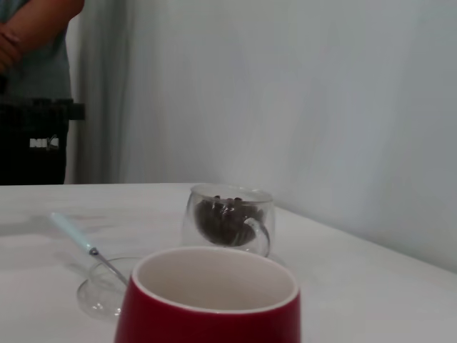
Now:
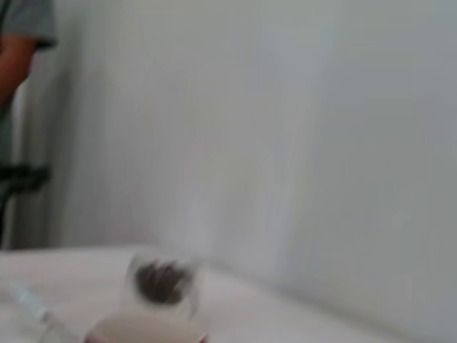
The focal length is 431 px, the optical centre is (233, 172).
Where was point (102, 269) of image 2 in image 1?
[157, 206]
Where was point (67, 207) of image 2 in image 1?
[124, 146]
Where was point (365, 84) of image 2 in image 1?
out of view
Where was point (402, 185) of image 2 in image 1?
out of view
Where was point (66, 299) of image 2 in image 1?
[118, 234]
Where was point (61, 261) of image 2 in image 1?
[114, 197]
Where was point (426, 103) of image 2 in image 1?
out of view
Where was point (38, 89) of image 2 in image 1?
[92, 22]
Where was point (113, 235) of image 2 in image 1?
[170, 175]
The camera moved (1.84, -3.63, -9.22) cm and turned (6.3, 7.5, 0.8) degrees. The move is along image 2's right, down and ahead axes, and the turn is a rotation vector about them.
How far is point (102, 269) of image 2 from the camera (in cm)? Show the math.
Same point in image 1: (157, 206)
Lens distortion: small
With the camera's turn undone = (157, 206) rotated by (-6.3, -7.5, -0.8) degrees = (96, 258)
Parallax in y = 258 - 269 = -11 px
Pixels from centre = 258 - 172 = 86 px
Depth = (focal length × move down - pixels from centre × move ahead) / parallax = (431 × (-3.63) - 86 × (-9.22)) / (-11) = (-1564.53 - (-792.92)) / (-11) = -771.61 / (-11) = 70.1 cm
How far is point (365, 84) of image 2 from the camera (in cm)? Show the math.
Same point in image 1: out of view, so can't triangulate
Depth ≈ 60.6 cm
